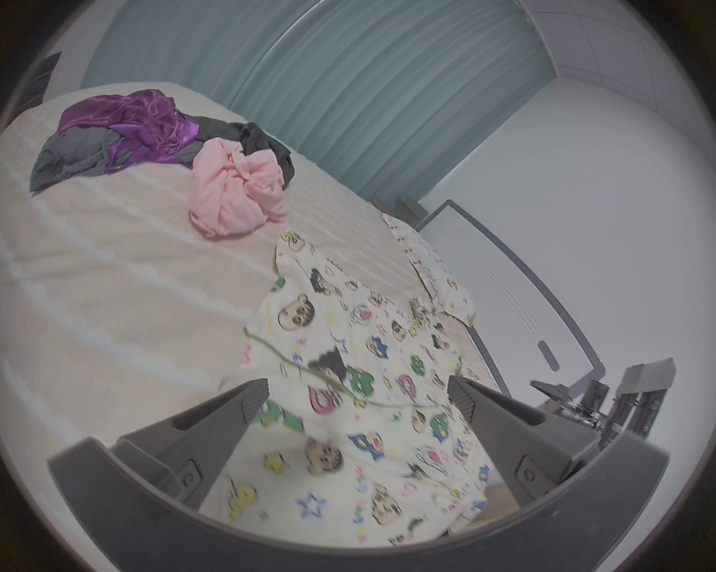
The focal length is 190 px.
Query: what depth is the point at column 428, row 234 at
[inches] Leave out the unit.
Result: 54.4
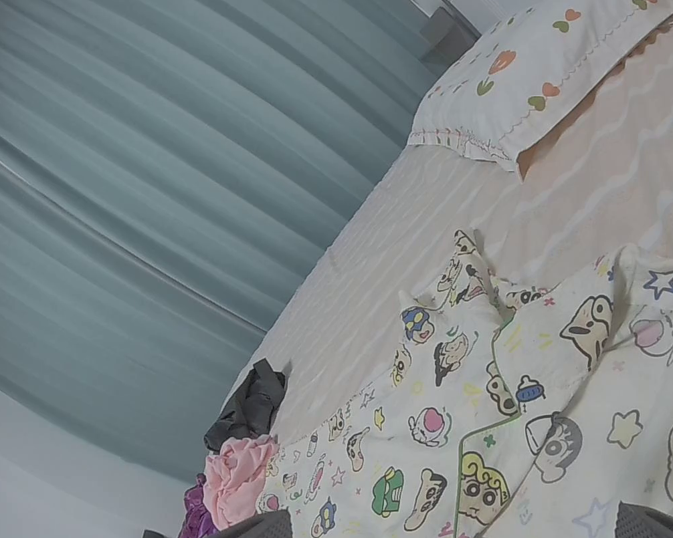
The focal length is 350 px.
Query: what depth is the point at column 341, row 178 at
[inches] Leave out the unit.
Result: 62.3
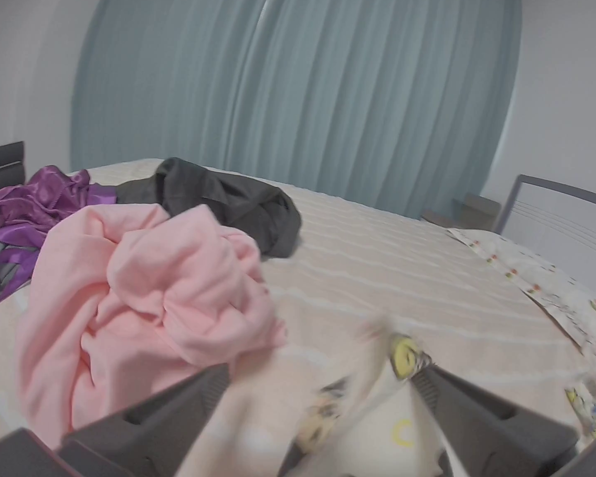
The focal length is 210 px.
Query: what depth is the point at column 440, row 125 at
[inches] Leave out the unit.
Result: 41.7
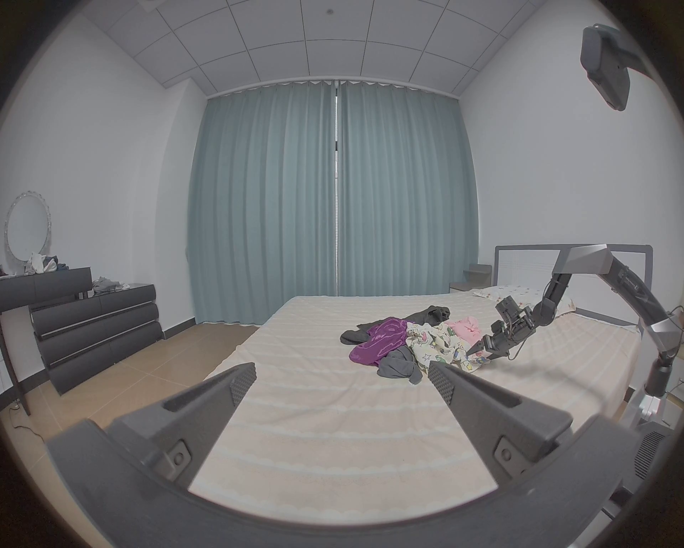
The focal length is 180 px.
Query: what depth is the point at column 231, row 200 at
[inches] Leave out the unit.
Result: 65.4
